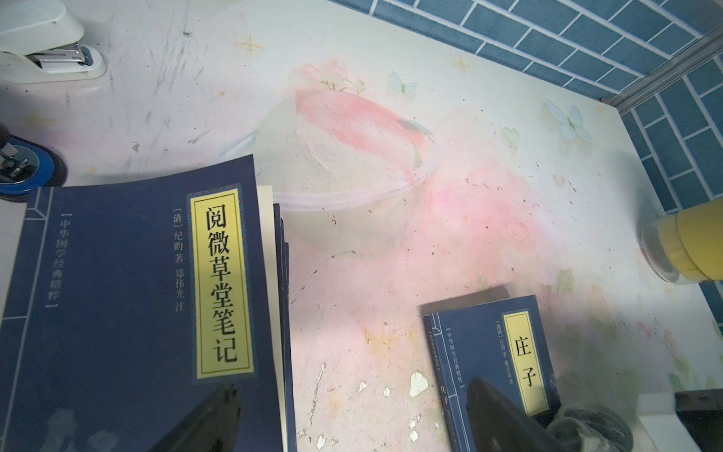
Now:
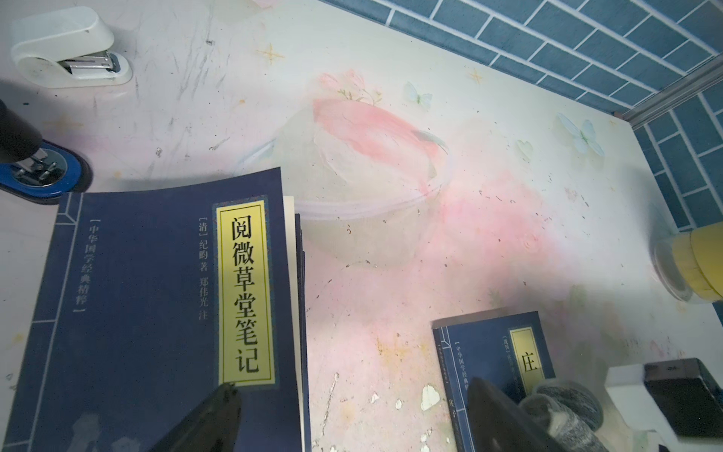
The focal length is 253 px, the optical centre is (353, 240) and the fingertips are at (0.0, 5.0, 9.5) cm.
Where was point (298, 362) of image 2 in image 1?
[277, 350]
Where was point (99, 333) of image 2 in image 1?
[73, 328]
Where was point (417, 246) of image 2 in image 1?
[403, 235]
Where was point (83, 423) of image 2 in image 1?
[58, 419]
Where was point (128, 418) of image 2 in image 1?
[104, 412]
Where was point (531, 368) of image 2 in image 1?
[524, 352]
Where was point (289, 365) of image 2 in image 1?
[267, 353]
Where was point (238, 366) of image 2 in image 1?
[217, 356]
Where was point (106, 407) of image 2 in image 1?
[81, 402]
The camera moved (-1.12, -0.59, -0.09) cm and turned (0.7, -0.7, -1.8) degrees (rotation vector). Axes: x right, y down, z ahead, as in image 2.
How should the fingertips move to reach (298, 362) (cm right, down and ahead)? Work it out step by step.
Match in image 1: (277, 350)
Lens distortion: small
Corrected for the turn = (277, 350) rotated by (-0.7, 0.7, 1.8) degrees = (276, 351)
Disparity in x = 276 − 298 = -22 px
Pixels from centre = 276 − 353 = -77 px
Depth = (focal length × move right − pixels from centre × move ahead) / disparity = (253 × (-1.12) − (-77) × (-0.09)) / (-22) = (-283.36 − 6.93) / (-22) = -290.29 / (-22) = 13.2 cm
Right of the camera ≈ -2.9 cm
Down from the camera ≈ 5.9 cm
From the fingertips = (right, down, depth) − fingertips = (-2.9, 5.9, 13.2) − (0.0, 5.0, 9.5) = (-2.9, 0.9, 3.7) cm
Between the fingers? no
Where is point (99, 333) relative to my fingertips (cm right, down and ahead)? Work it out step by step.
Match in image 1: (73, 328)
Lens distortion: small
Corrected for the turn = (73, 328) rotated by (-0.7, 0.7, 1.8) degrees = (76, 322)
Disparity in x = 76 − 99 = -23 px
Pixels from centre = 76 − 353 = -277 px
Depth = (focal length × move right − pixels from centre × move ahead) / disparity = (253 × (-1.12) − (-277) × (-0.09)) / (-23) = (-283.36 − 24.93) / (-23) = -308.29 / (-23) = 13.4 cm
Right of the camera ≈ -13.5 cm
Down from the camera ≈ 4.5 cm
From the fingertips = (right, down, depth) − fingertips = (-13.5, 4.5, 13.4) − (0.0, 5.0, 9.5) = (-13.5, -0.5, 3.9) cm
Between the fingers? no
